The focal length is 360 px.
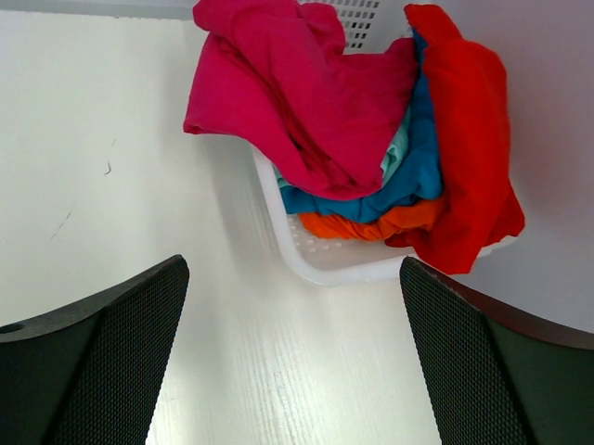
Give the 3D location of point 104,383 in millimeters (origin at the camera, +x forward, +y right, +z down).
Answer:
(89, -48, 40)

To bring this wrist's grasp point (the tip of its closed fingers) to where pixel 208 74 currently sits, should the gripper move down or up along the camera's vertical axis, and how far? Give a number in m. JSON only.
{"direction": "up", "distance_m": 0.135}

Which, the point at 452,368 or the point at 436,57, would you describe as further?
the point at 436,57

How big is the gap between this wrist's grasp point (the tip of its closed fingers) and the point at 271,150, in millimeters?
161

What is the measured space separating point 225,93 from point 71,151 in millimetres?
188

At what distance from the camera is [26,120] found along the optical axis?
1.171 feet

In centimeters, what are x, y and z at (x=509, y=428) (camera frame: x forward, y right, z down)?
(7.6, 4.5, 4.4)

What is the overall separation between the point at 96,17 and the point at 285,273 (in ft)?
1.205

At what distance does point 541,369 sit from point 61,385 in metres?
0.093

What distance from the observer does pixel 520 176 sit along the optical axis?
0.367m

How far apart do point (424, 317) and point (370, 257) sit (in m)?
0.284

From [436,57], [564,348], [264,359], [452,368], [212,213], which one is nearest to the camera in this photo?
[564,348]

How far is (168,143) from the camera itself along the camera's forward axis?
1.278 feet

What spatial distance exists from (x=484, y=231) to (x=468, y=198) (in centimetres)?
3.0

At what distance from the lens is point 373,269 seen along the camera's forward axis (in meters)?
0.294

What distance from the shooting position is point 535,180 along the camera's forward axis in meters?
0.352

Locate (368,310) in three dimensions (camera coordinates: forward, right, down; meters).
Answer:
(0.393, 0.076, 0.095)

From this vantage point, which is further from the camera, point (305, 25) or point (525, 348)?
point (305, 25)

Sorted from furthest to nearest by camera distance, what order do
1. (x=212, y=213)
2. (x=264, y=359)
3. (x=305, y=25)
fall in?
(x=212, y=213) → (x=264, y=359) → (x=305, y=25)

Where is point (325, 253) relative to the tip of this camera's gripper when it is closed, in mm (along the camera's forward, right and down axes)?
(247, 32, 16)

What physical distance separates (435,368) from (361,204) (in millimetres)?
259

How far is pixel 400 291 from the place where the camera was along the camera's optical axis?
0.410m

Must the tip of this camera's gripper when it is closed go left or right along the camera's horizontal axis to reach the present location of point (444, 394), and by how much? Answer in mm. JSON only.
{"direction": "right", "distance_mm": 47}

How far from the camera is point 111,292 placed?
10.5 cm

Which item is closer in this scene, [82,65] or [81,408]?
[81,408]

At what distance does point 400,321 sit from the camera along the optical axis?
39.9 centimetres

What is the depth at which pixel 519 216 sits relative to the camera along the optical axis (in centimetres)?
33.8
